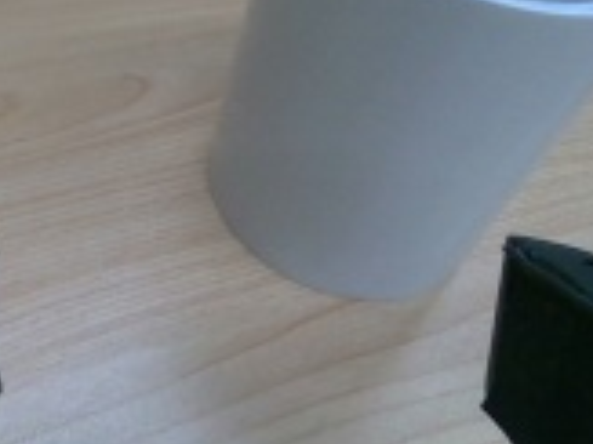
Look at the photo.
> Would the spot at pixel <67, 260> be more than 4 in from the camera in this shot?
yes
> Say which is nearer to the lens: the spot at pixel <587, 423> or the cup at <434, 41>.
the spot at pixel <587, 423>
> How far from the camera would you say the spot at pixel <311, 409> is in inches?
8 in
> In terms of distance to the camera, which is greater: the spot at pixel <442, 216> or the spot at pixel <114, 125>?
the spot at pixel <114, 125>
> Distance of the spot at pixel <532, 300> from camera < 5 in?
yes
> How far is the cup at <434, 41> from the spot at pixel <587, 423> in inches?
4 in
